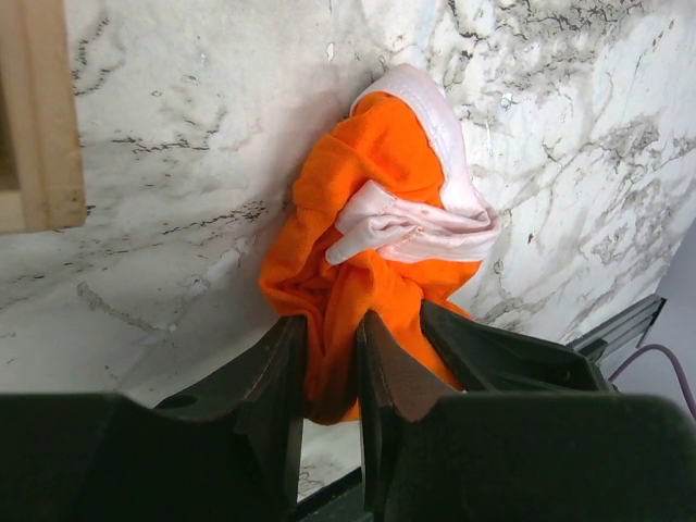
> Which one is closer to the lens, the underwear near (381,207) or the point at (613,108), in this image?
underwear near (381,207)
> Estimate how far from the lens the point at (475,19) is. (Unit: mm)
156
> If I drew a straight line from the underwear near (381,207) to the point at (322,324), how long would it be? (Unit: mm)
42
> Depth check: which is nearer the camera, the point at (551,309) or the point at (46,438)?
point at (46,438)
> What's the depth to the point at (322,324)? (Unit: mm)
137
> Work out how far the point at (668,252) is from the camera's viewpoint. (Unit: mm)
554
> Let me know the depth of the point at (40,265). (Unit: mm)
102
